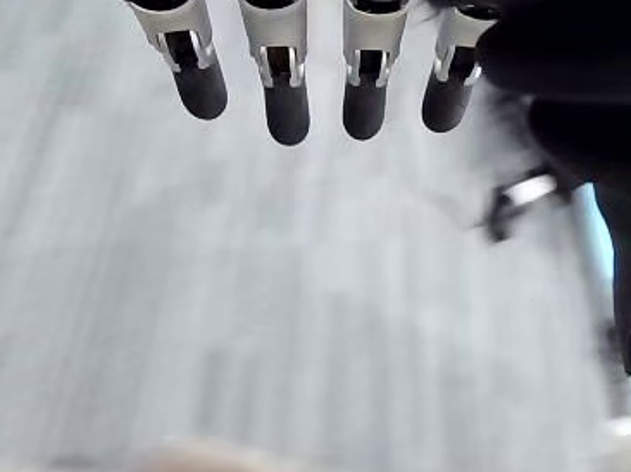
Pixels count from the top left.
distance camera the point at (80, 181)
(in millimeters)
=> The point at (80, 181) sits about 696 mm away.
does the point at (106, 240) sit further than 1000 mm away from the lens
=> no
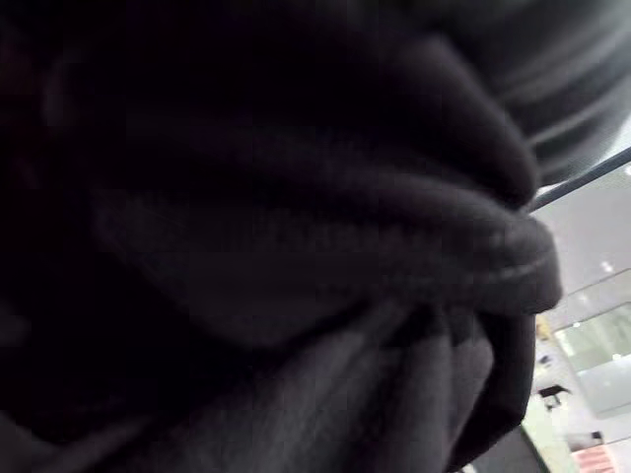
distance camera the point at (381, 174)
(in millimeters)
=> The point at (381, 174) sits about 62 mm away.
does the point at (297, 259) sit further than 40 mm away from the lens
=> yes
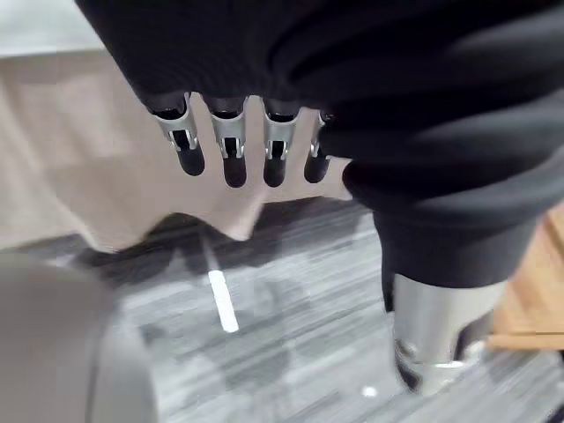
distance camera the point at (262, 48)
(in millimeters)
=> The point at (262, 48) sits about 59 mm away.
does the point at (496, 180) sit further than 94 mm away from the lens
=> no
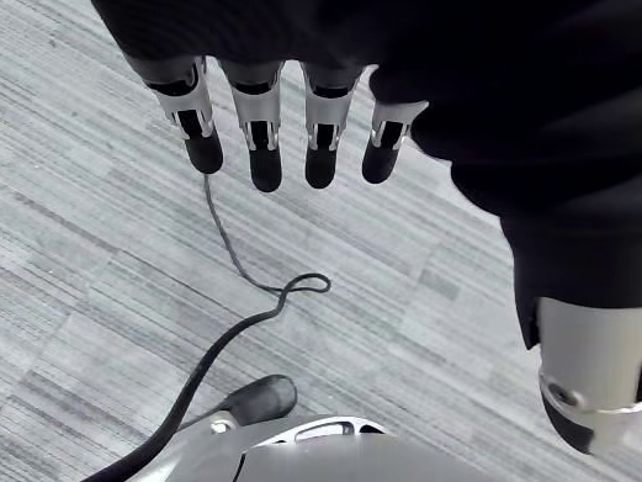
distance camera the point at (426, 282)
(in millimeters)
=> The point at (426, 282) sits about 635 mm away.
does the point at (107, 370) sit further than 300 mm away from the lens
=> yes
